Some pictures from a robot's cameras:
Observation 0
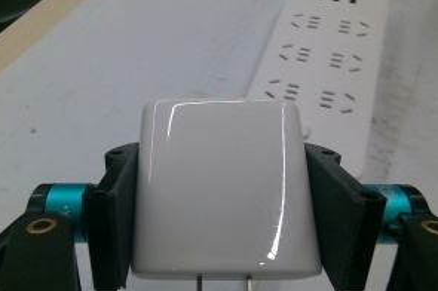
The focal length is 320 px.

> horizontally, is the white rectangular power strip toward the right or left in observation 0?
right
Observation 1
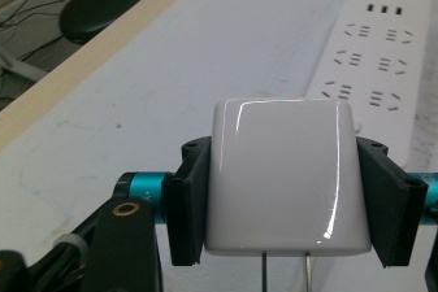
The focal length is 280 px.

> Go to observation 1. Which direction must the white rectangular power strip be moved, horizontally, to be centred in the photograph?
left
